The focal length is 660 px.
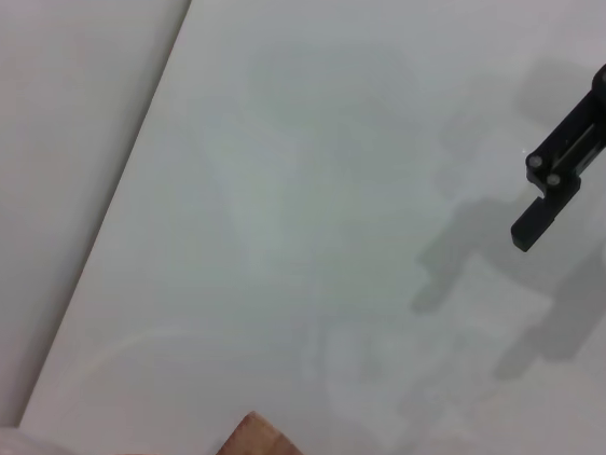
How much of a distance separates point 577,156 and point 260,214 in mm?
196

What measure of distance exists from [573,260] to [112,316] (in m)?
0.261

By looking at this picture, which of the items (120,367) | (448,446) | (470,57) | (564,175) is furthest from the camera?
(470,57)

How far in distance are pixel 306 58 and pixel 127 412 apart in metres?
0.252

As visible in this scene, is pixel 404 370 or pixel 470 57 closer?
pixel 404 370

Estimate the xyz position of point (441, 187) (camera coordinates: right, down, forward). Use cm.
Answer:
(8.1, -2.4, 38.8)

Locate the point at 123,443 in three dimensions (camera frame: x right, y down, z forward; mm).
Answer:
(-97, 117, 353)

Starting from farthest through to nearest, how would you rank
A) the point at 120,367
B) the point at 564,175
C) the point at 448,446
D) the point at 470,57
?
the point at 470,57, the point at 120,367, the point at 448,446, the point at 564,175

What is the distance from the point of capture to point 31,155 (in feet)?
1.208

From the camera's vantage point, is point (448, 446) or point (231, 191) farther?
point (231, 191)

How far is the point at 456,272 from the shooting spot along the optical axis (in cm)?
36.4

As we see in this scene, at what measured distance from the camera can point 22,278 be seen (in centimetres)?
37.6

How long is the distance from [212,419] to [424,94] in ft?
0.769

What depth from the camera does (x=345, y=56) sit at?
44.0 cm

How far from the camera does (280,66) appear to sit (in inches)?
17.53

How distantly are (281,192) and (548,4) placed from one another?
21.0 cm

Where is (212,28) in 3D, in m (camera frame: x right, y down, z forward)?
(-0.063, -0.140, 0.464)

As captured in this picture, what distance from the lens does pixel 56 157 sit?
1.270 ft

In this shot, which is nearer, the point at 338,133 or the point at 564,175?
the point at 564,175

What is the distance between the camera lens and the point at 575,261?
35.7cm

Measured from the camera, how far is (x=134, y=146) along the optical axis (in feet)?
1.429

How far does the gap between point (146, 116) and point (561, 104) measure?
263 millimetres

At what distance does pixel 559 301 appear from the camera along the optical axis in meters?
0.349
